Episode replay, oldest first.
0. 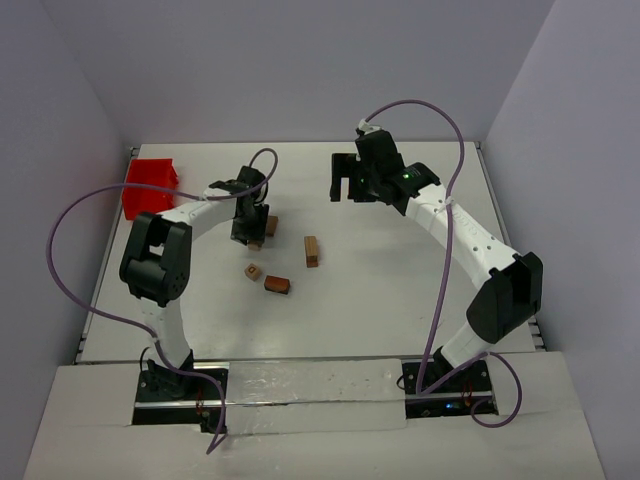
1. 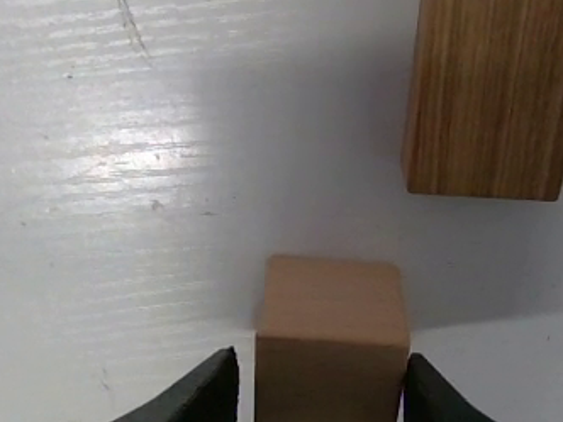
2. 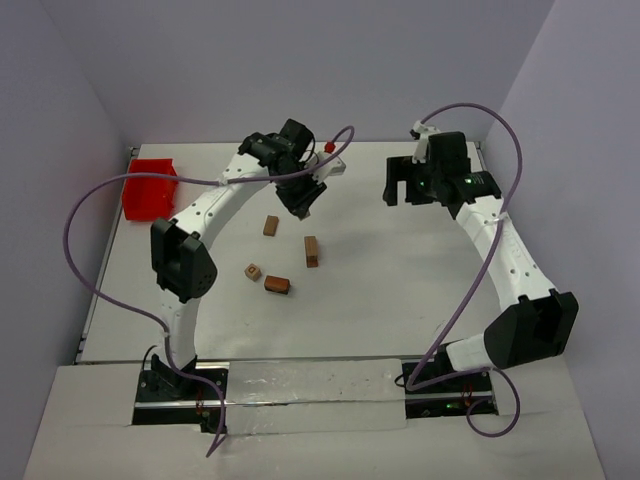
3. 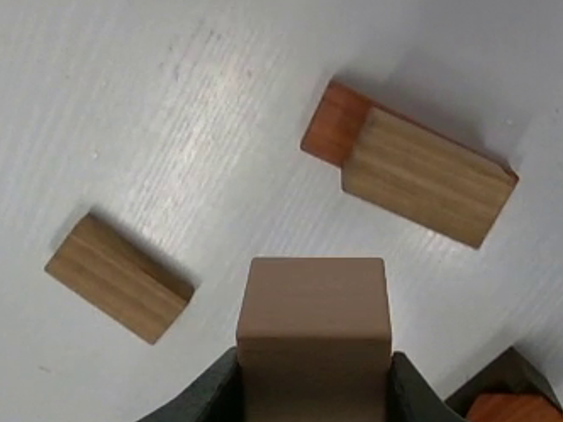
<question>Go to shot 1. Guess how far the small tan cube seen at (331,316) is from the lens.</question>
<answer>0.13 m.</answer>
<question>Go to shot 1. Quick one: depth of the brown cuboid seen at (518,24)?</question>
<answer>0.11 m.</answer>
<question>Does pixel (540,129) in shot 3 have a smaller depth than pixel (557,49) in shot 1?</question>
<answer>Nope.</answer>
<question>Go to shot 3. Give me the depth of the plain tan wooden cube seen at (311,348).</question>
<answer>0.13 m.</answer>
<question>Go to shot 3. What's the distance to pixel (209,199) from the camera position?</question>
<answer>0.30 m.</answer>
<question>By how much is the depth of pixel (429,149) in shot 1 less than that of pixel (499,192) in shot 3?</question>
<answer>0.12 m.</answer>
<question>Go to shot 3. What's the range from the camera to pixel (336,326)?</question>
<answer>0.13 m.</answer>
